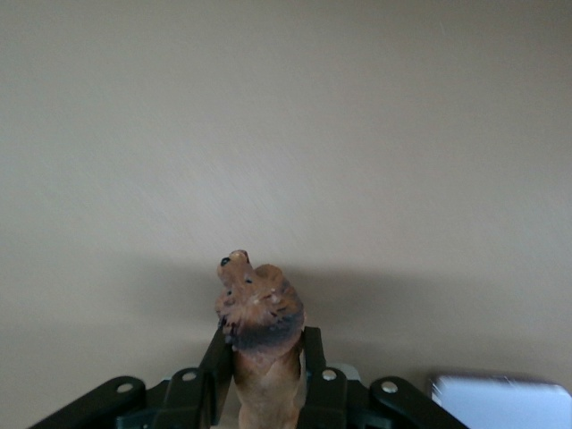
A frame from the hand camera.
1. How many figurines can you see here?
One
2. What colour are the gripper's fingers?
Black
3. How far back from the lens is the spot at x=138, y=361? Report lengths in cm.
19.6 cm
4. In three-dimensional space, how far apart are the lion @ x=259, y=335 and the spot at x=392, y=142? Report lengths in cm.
14.0 cm
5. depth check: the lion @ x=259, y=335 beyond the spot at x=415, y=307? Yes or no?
no
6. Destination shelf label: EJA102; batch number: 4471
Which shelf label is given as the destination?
EJA102
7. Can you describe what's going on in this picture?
A black two-fingered gripper is holding a small animal figurine with a shaggy mane upright between its jaws. Behind it is a plain pale surface with soft shadows, and part of a light, flat object with a dark edge shows in the lower right corner.
